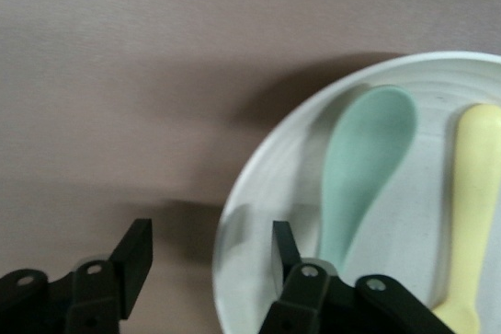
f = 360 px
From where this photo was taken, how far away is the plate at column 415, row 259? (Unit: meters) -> Approximately 0.190 meters.
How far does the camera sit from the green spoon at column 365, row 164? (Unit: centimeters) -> Maybe 17.2 centimeters.
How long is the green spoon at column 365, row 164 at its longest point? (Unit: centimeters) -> It comes to about 7.8 centimeters.
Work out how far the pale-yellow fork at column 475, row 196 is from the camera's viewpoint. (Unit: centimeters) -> Maybe 17.9 centimeters.
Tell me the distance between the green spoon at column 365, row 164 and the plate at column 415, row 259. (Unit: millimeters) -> About 66 millimeters, straight-line.
